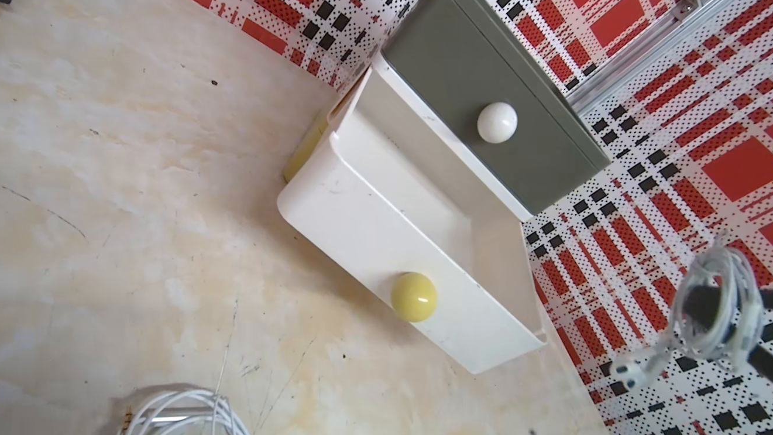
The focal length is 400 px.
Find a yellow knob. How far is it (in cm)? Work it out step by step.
Location: (415, 291)
Opposite edges: (391, 297), (436, 297)
Size in pixels = 436 - 391 = 45 px
True size: about 2.7 cm
Distance = focal length * true size / size in pixels = 400 * 2.7 / 45 = 24.0 cm
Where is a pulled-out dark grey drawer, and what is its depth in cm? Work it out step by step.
Location: (454, 51)
Opposite edges: (415, 6), (570, 190)
Size in pixels = sqrt((570 - 415)^2 + (190 - 6)^2) = 241 px
True size: about 19.0 cm
Distance = focal length * true size / size in pixels = 400 * 19.0 / 241 = 31.5 cm
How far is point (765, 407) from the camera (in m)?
0.526
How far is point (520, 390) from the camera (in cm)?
48.5
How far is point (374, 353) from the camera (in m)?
0.347
